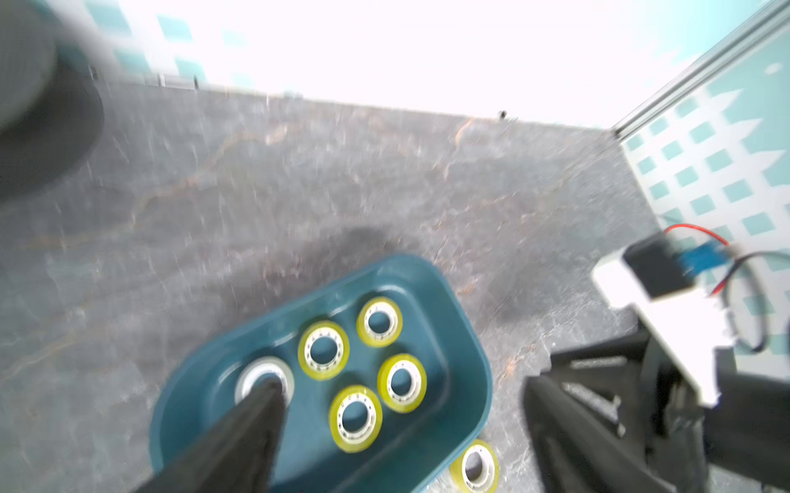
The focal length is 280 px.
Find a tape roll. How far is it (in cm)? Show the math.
Pixel: (404, 403)
Edges: (377, 383), (426, 383)
Span in the image = 426 - 377 = 49 px
True span ≈ 5.0 cm
Distance = focal length * true span / span in the image = 280 * 5.0 / 49 = 28.6 cm
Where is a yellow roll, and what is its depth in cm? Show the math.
Pixel: (322, 329)
Edges: (298, 350), (348, 350)
Span in the image = 348 - 298 = 50 px
True span ≈ 4.7 cm
Distance = focal length * true span / span in the image = 280 * 4.7 / 50 = 26.3 cm
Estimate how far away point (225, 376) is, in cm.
24.8
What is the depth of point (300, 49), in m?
0.365
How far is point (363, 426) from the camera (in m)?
0.267
